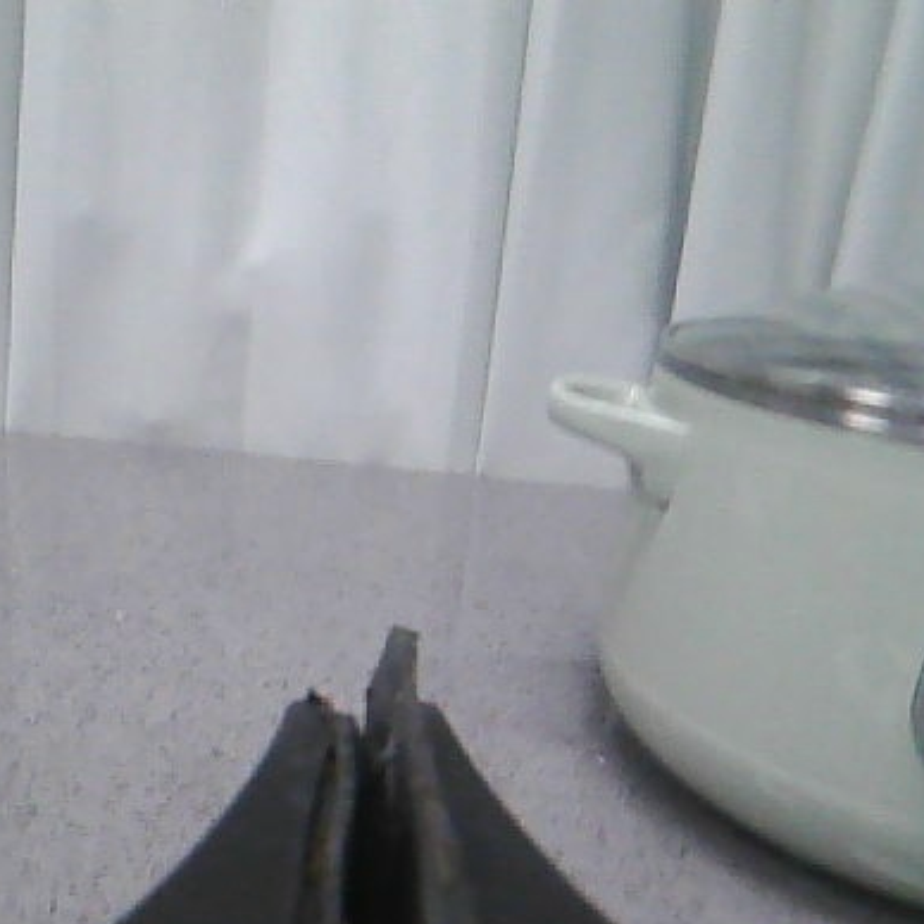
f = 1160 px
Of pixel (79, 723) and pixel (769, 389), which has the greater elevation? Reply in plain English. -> Of pixel (79, 723) and pixel (769, 389), pixel (769, 389) is higher.
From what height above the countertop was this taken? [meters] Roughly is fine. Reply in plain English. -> The camera is 0.18 m above the countertop.
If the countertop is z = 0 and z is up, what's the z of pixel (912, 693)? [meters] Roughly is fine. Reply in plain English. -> Measured up from the countertop, pixel (912, 693) is at 0.07 m.
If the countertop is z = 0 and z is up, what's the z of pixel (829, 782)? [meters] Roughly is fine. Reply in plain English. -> Relative to the countertop, the height of pixel (829, 782) is 0.04 m.
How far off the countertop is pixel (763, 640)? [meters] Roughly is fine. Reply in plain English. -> Measured up from the countertop, pixel (763, 640) is at 0.07 m.
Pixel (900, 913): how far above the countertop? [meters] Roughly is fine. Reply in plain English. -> Pixel (900, 913) is 0.00 m above the countertop.
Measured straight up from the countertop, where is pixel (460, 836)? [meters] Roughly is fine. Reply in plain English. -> Pixel (460, 836) is 0.14 m above the countertop.
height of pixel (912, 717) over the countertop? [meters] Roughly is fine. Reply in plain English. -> Pixel (912, 717) is 0.06 m above the countertop.
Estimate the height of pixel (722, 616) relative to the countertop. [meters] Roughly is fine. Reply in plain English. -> Pixel (722, 616) is 0.07 m above the countertop.
